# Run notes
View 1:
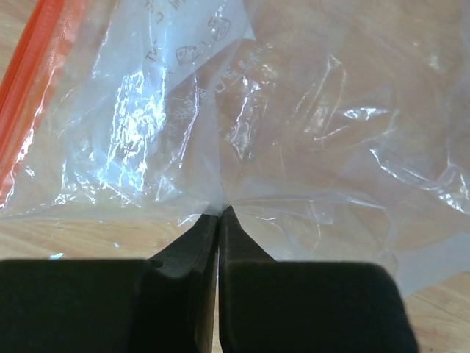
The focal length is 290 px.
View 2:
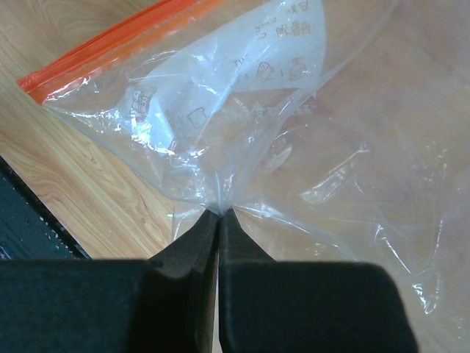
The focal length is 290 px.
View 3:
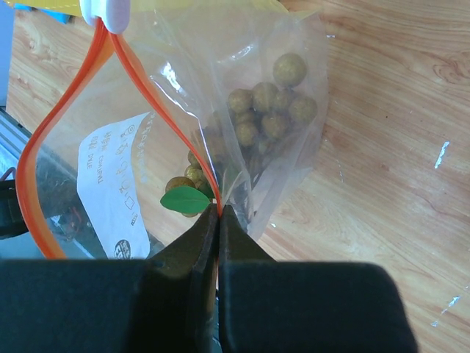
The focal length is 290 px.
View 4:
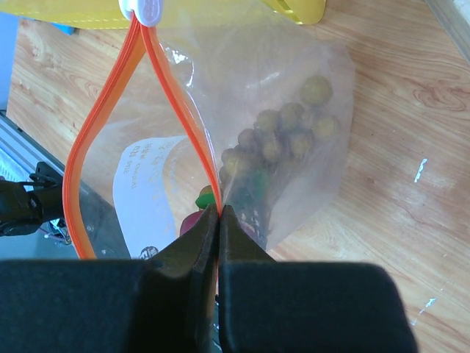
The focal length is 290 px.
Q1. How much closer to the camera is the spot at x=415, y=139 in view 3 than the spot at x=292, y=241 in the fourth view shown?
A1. 3.8 in

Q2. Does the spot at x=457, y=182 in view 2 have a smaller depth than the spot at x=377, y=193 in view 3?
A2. yep

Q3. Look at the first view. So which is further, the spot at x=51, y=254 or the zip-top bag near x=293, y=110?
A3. the spot at x=51, y=254

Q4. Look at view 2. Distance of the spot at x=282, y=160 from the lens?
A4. approximately 10.1 in

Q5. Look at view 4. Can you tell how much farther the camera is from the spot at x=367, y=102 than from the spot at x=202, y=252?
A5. approximately 8.5 in

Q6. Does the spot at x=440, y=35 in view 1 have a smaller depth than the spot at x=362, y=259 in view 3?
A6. yep

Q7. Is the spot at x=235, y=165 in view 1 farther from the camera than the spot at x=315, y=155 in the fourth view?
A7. nope

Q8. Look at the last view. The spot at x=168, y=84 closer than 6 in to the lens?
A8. yep

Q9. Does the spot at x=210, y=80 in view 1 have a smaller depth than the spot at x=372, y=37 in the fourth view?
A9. yep

